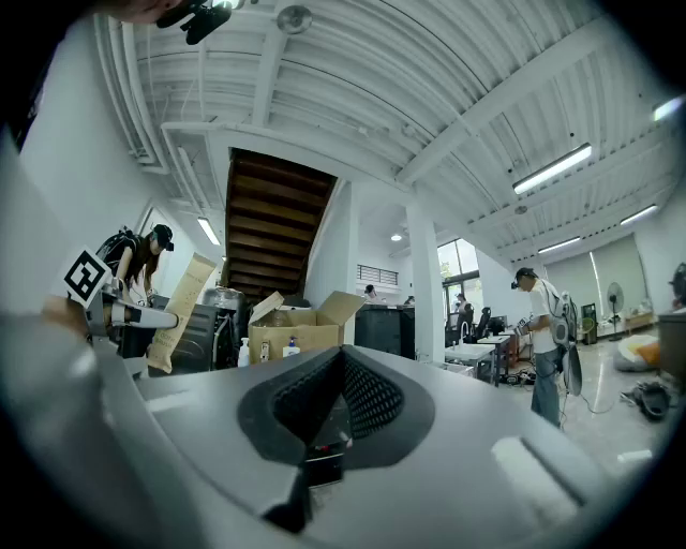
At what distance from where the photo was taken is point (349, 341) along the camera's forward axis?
1.254 meters

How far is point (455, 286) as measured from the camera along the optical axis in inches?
236.54

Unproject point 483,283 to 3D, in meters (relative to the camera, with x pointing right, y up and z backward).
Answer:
(4.737, -0.446, -4.482)

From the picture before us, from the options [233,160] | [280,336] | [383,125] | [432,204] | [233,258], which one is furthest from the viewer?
[233,258]

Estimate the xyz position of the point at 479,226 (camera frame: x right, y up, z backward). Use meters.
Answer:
(2.541, 0.820, -2.464)

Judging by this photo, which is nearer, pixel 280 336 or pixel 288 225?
pixel 280 336

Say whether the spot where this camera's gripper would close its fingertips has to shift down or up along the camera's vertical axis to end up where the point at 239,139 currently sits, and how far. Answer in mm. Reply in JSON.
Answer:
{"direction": "up", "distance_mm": 1285}

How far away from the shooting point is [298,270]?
9.148ft

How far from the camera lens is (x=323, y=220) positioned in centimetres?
253.1

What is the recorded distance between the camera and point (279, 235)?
2.133 meters

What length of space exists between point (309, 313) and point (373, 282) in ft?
15.919

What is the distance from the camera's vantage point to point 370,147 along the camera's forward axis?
1.488 metres

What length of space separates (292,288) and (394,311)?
1944 millimetres

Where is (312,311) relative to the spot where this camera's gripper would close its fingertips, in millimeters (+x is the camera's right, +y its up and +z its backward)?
(-290, -332, -1372)

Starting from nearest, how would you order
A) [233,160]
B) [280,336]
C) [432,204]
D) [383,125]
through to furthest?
[280,336] → [383,125] → [233,160] → [432,204]

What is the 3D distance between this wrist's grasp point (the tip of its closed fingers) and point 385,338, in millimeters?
1578

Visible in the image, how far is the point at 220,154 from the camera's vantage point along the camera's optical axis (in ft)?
4.168

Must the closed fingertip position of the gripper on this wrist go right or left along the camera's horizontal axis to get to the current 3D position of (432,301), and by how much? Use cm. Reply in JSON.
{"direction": "right", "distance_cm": 88.6}

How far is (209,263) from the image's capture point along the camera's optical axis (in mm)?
241

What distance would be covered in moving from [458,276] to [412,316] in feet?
18.738

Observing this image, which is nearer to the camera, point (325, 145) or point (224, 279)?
point (325, 145)

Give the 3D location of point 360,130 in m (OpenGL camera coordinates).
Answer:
(0.157, 1.331, -1.251)

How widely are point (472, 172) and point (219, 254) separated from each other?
5.528 meters

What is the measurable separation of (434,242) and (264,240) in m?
2.272

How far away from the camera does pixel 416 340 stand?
1545 mm

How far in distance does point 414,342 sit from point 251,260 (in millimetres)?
2516
